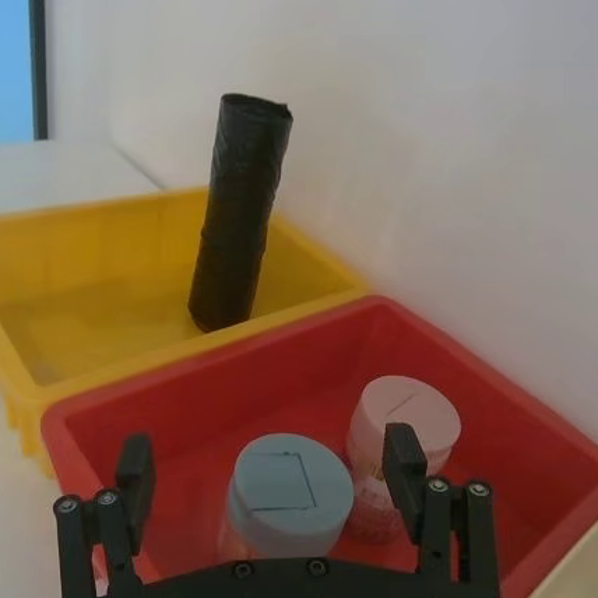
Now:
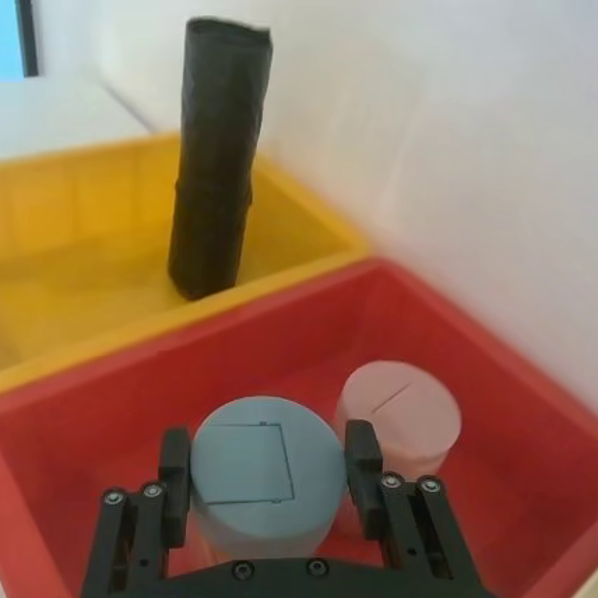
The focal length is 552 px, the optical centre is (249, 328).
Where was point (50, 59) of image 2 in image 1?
[61, 125]
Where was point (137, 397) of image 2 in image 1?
[179, 408]
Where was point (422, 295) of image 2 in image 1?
[417, 326]
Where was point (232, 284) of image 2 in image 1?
[247, 318]
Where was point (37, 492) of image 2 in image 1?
hidden
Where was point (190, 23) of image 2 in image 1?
[224, 96]
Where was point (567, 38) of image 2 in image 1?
[530, 118]
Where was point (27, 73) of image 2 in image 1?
[37, 137]
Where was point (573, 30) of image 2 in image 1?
[533, 112]
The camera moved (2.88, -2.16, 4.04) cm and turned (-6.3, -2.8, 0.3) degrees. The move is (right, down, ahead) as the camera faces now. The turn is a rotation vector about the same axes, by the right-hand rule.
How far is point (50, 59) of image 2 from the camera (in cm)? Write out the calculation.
Match in image 1: (61, 125)
Lens distortion: small
With the camera's turn undone = (61, 125) rotated by (6.3, 2.8, -0.3) degrees = (81, 58)
Parallax in x = 81 - 50 = 31 px
Pixels from centre = 81 - 249 = -168 px
Depth = (focal length * move right - pixels from centre * move ahead) / parallax = (552 * 2.88 - (-168) * 4.04) / 31 = (1589.76 - (-678.72)) / 31 = 2268.48 / 31 = 73.2 cm
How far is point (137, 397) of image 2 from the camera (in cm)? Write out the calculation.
Match in image 1: (179, 408)
Lens distortion: small
With the camera's turn undone = (179, 408) rotated by (6.3, 2.8, -0.3) degrees = (207, 347)
Parallax in x = 207 - 137 = 70 px
Pixels from centre = 207 - 249 = -42 px
Depth = (focal length * move right - pixels from centre * move ahead) / parallax = (552 * 2.88 - (-42) * 4.04) / 70 = (1589.76 - (-169.68)) / 70 = 1759.44 / 70 = 25.1 cm
